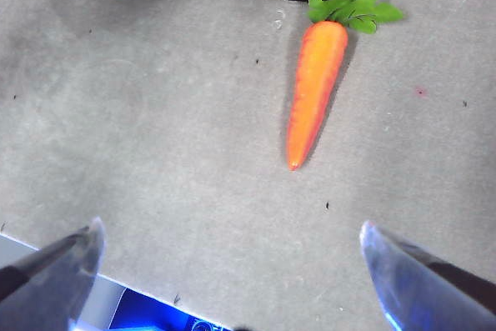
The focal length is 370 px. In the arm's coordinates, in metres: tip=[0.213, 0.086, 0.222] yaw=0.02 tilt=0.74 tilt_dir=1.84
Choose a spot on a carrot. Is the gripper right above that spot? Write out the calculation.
Carrot: pixel (324, 43)
Spot straight below the gripper: (286, 269)
Offset right in the picture: about 0.045 m
Offset up in the picture: about 0.192 m
Picture right, in the arm's axes = (cos(yaw), sin(yaw)) = (cos(0.02), sin(0.02)) = (1.000, 0.020)
Picture up, in the arm's axes = (-sin(yaw), cos(yaw)) = (-0.020, 1.000)
Move = offset right * picture right + offset up * picture up = 0.045 * (1.000, 0.020) + 0.192 * (-0.020, 1.000) = (0.041, 0.193) m
Target = tip + move = (0.213, 0.086) + (0.041, 0.193) = (0.254, 0.279) m
Length of the move = sqrt(0.041^2 + 0.193^2) = 0.197 m
Lined up (within 0.02 m)? 0.197 >= 0.02, so no
